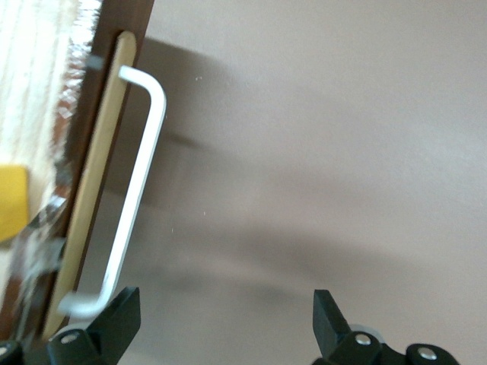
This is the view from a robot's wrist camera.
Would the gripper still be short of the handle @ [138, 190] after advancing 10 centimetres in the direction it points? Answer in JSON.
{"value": false}
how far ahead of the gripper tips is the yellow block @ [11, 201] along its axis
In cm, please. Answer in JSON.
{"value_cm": 4.3}
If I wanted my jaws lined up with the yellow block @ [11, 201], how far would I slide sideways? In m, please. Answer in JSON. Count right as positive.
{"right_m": -0.152}
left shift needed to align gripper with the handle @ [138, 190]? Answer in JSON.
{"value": true}
